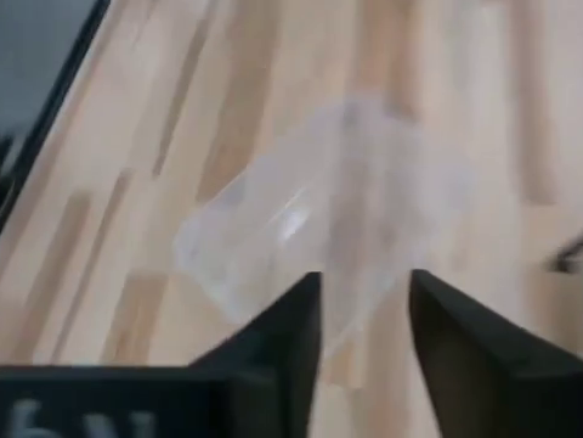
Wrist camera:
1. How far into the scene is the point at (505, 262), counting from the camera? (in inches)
13.3 in.
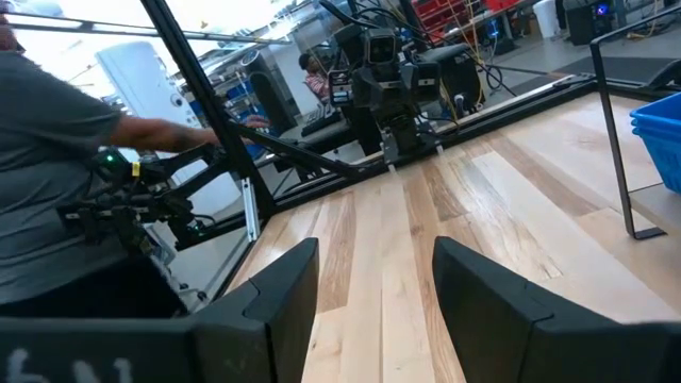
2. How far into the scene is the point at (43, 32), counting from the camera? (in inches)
124.9 in.
